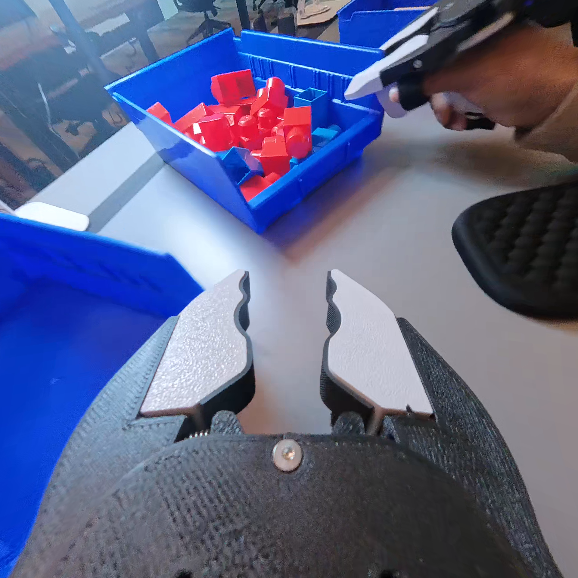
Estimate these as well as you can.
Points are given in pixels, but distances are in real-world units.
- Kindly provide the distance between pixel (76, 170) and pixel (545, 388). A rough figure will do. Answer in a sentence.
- The segment joining pixel (76, 170) and pixel (545, 388) has a length of 68 centimetres.
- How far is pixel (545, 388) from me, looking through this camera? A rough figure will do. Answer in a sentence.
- The estimated depth of pixel (545, 388) from the camera is 17 centimetres.
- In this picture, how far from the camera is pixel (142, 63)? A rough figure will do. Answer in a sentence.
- The depth at pixel (142, 63) is 200 centimetres.
